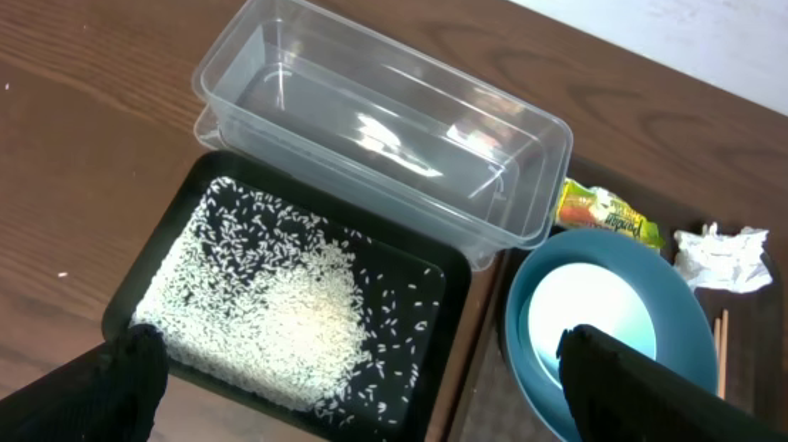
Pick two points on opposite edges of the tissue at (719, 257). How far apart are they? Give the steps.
Physical size ≈ 9.3 cm
Opposite edges: (676, 257), (760, 257)
Size in the image = 760 − 676 = 84 px
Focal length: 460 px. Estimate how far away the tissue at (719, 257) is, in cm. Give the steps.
Distance from the camera = focal length × physical size ÷ size in the image = 460 × 9.3 ÷ 84 = 50.9 cm
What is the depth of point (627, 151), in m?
0.547
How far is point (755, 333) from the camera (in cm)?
48.0
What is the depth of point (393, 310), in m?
0.431
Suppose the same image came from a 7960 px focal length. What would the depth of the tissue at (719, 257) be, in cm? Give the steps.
Distance from the camera = focal length × physical size ÷ size in the image = 7960 × 9.3 ÷ 84 = 881.3 cm
